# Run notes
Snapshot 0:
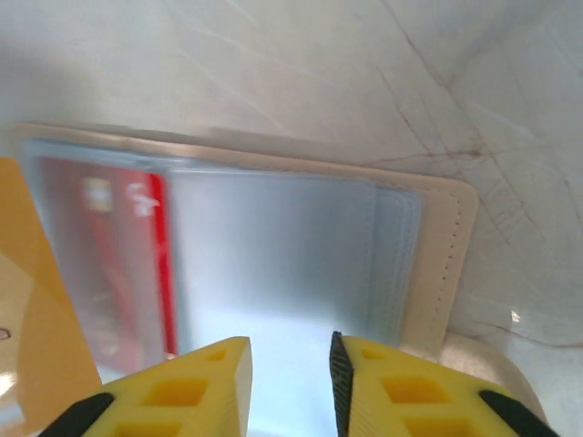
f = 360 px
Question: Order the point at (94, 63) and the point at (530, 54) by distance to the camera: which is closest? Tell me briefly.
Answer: Looks like the point at (530, 54).

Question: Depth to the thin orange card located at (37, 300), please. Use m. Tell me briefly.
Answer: Roughly 0.103m.

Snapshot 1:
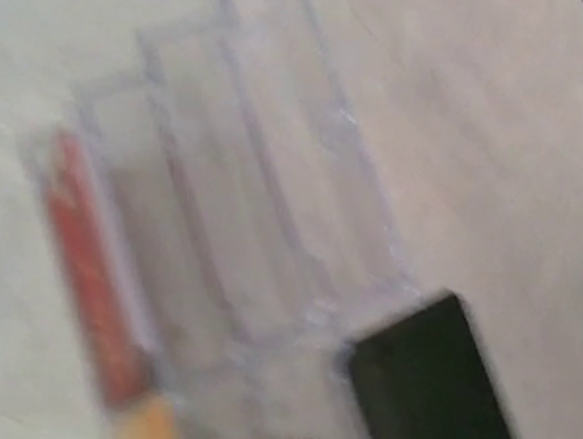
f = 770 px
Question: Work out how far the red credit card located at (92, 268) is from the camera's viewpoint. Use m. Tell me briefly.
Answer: About 0.270m from the camera.

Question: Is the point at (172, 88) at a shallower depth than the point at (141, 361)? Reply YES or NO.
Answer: NO

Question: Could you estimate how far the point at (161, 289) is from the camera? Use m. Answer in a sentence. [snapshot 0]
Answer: It's roughly 0.119m from the lens.

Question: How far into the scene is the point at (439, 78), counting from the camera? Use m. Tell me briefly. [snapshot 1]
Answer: 0.328m from the camera.

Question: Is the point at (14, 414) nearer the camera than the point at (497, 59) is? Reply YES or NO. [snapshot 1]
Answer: YES

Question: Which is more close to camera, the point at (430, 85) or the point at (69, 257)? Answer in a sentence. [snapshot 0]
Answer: The point at (430, 85) sits closer.

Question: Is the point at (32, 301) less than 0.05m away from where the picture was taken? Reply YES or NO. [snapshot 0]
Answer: NO

